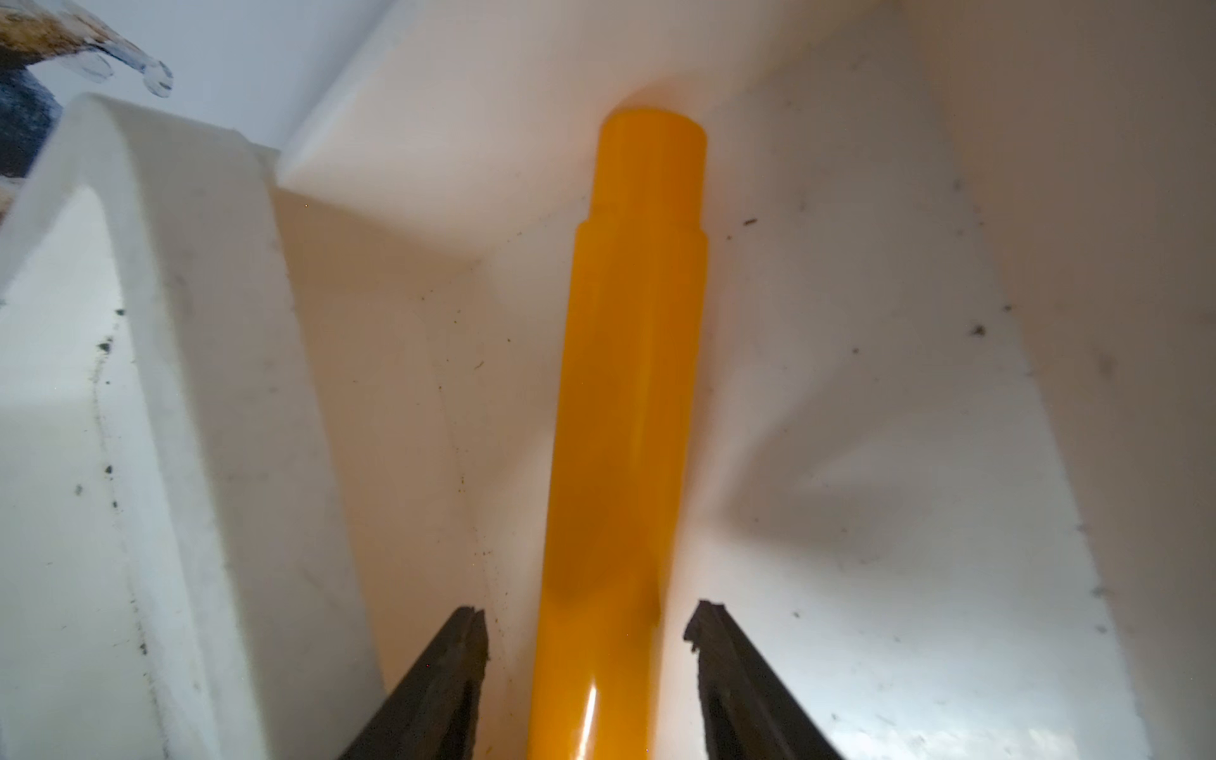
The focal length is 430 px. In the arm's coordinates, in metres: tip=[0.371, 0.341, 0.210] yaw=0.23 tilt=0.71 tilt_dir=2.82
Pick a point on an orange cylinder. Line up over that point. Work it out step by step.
Orange cylinder: pixel (639, 241)
Spot straight below the gripper: (600, 622)
Error right in the picture ~ 0.003 m
Error up in the picture ~ 0.080 m
Picture right, in the arm's axes = (cos(yaw), sin(yaw)) = (cos(0.23), sin(0.23)) = (0.974, 0.228)
Picture up, in the arm's axes = (-sin(yaw), cos(yaw)) = (-0.228, 0.974)
Move = error right * picture right + error up * picture up = 0.003 * (0.974, 0.228) + 0.080 * (-0.228, 0.974) = (-0.015, 0.079) m
Target = tip + move = (0.371, 0.341) + (-0.015, 0.079) = (0.356, 0.420) m
Length of the move = sqrt((-0.015)**2 + 0.079**2) = 0.080 m
Already lined up (within 0.02 m)? 0.080 >= 0.02, so no
